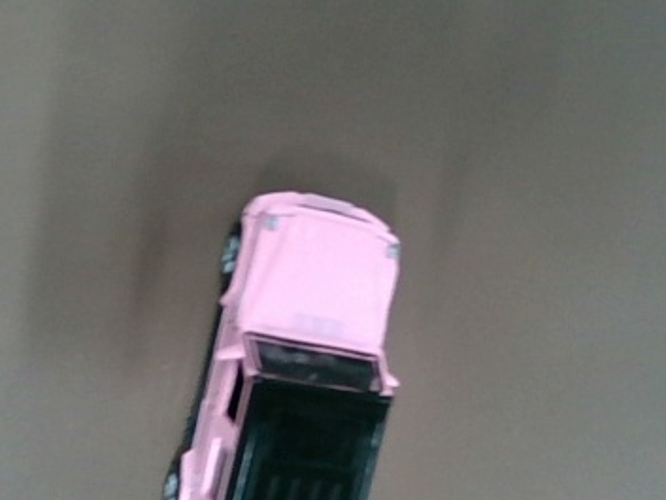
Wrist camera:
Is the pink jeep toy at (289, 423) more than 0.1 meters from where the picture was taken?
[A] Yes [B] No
A
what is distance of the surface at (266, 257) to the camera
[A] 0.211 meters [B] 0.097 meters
A
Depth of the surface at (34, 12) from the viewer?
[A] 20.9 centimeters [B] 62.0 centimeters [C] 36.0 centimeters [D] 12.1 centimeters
A
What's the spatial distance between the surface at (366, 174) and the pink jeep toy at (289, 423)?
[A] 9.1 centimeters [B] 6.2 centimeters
A
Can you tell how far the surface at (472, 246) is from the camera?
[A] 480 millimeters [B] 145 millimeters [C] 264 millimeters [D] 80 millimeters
C
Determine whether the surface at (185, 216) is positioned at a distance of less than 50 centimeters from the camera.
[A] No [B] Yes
B
